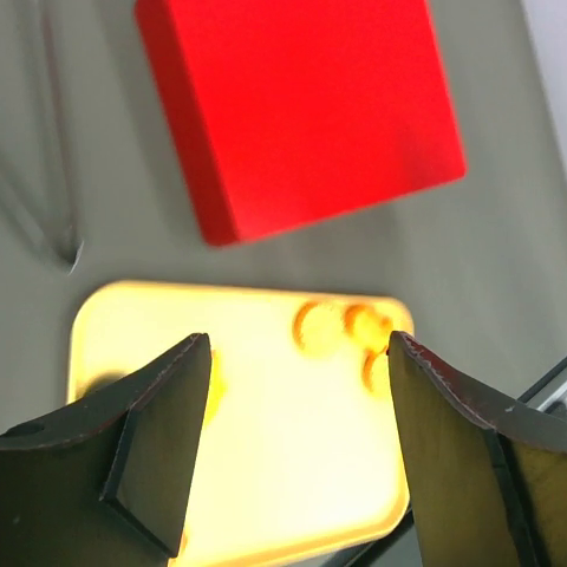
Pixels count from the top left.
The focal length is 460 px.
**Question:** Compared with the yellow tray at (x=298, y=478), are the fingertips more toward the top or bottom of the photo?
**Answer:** Top.

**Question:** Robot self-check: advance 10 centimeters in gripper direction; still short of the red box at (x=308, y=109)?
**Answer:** Yes.

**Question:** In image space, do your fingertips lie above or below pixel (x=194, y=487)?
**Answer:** Above.

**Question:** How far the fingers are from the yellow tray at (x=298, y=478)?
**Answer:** 29.4 centimeters.

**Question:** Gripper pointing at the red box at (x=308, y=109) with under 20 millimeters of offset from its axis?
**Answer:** No.

